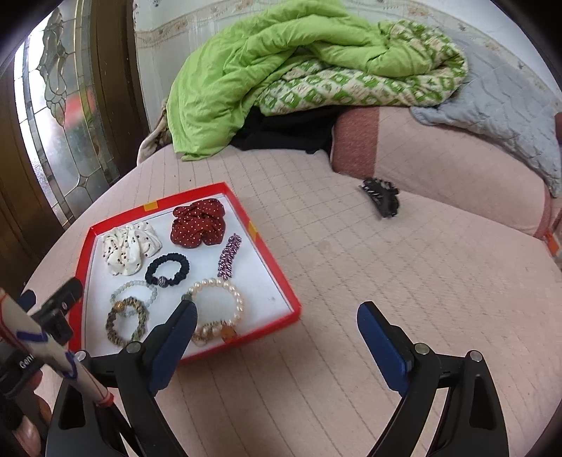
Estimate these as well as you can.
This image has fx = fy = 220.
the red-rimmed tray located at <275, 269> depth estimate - 22.9 cm.
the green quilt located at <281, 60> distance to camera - 39.9 cm.
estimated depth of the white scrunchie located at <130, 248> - 22.8 cm.
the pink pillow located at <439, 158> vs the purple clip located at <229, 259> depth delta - 10.6 cm.
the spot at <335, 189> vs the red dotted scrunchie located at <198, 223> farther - The spot at <335, 189>.
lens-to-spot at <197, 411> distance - 13.9 cm.
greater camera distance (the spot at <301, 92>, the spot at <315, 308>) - The spot at <301, 92>.
